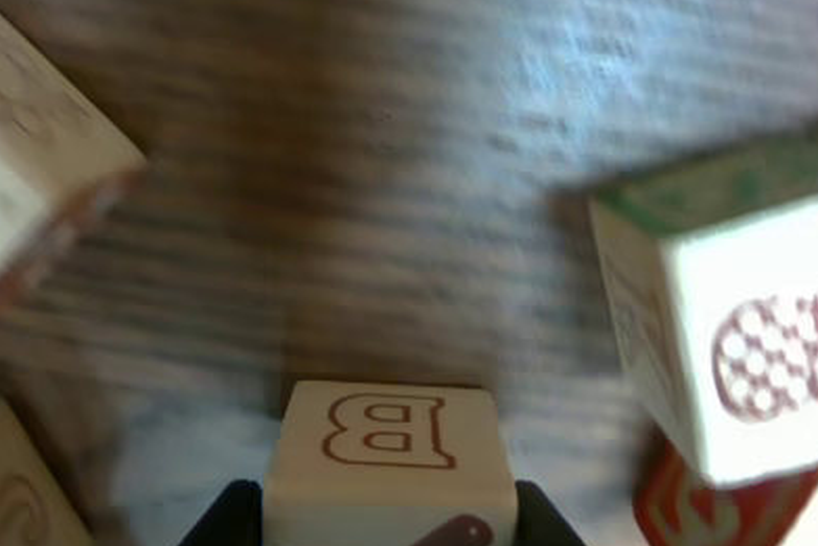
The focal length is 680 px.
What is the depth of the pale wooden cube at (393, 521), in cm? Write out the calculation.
True span ≈ 2.9 cm
Opposite edges: (264, 518), (513, 524)
Span in the image = sqrt((513 - 264)^2 + (524 - 518)^2) = 249 px
Distance = focal length * true span / span in the image = 680 * 2.9 / 249 = 7.9 cm
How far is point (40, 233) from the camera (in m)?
0.075
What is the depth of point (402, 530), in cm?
7.9
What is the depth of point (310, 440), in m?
0.091
